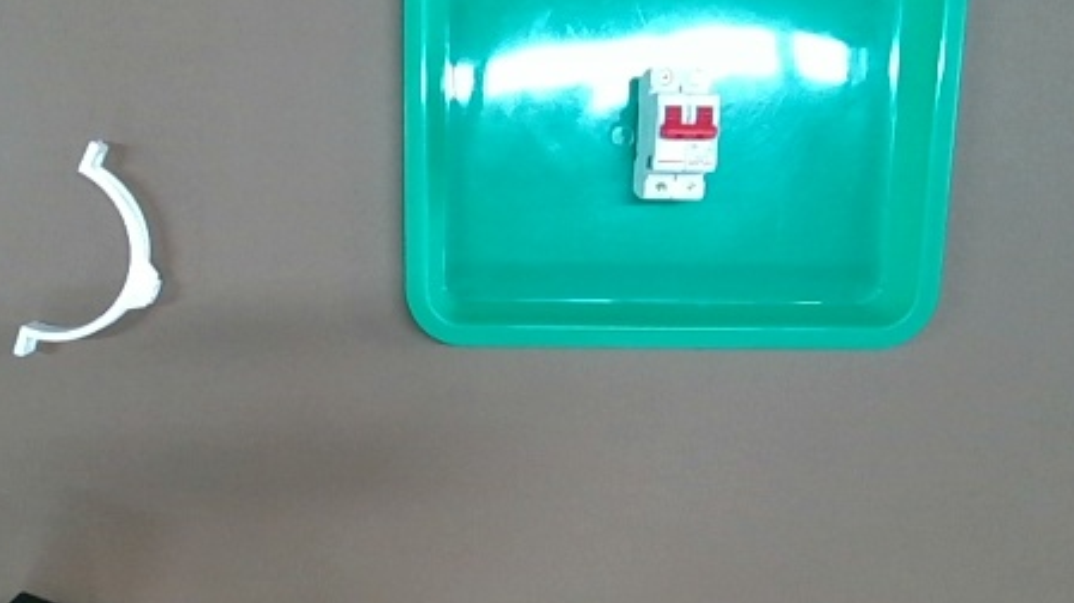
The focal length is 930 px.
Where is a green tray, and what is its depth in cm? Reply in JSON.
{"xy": [821, 13], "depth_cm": 56.8}
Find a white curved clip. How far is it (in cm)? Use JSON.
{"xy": [139, 288], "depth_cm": 60.0}
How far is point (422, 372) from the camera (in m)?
0.622
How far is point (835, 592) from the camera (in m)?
0.639
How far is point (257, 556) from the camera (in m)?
0.653
